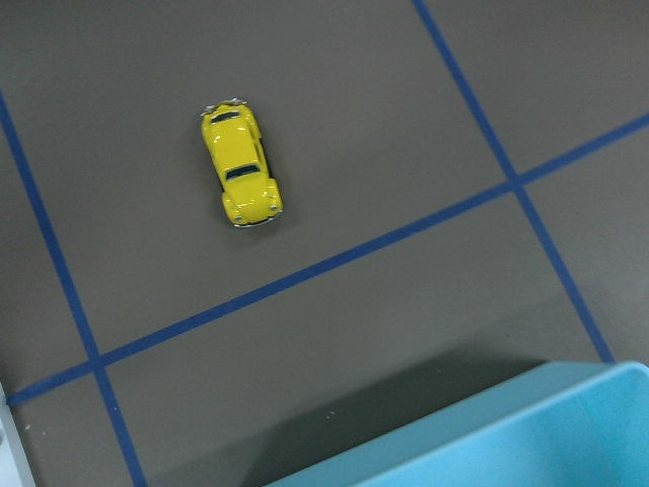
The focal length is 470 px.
Give the depth of pixel (439, 33) relative to the camera. In cm, please.
Answer: 42.8
How far away from the viewer does pixel (123, 251) sit? In cm, please.
Answer: 40.4
For this image, is pixel (190, 189) less than 26cm away from the camera? Yes or no?
Answer: no
